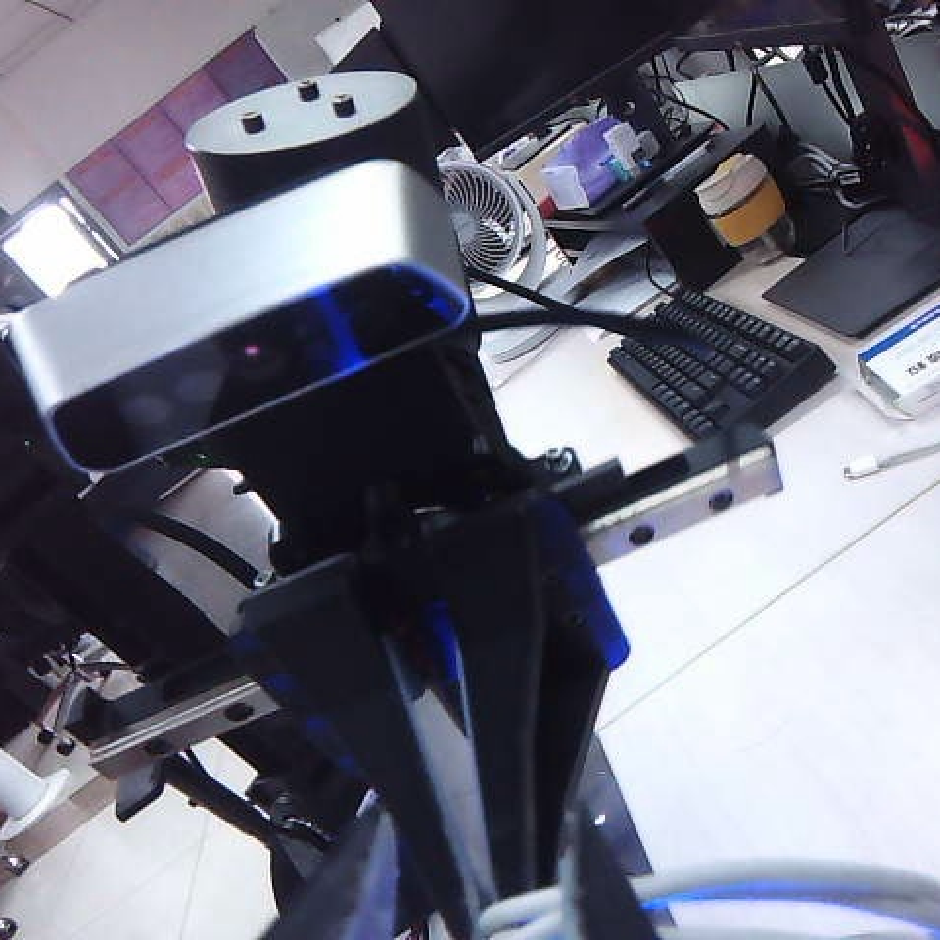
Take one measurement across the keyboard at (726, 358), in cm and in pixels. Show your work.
Physical span ≈ 12.7 cm
Edges: (669, 416), (764, 321)
Span in pixels = √((764 - 669)² + (416 - 321)²) = 134 px
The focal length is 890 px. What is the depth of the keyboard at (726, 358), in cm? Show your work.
Distance from the camera = focal length × physical span / span in pixels = 890 × 12.7 / 134 = 84.4 cm
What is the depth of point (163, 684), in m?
0.215
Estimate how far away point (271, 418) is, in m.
0.173
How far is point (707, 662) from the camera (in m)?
0.592
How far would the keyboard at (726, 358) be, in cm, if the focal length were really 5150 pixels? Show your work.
Distance from the camera = focal length × physical span / span in pixels = 5150 × 12.7 / 134 = 488.1 cm
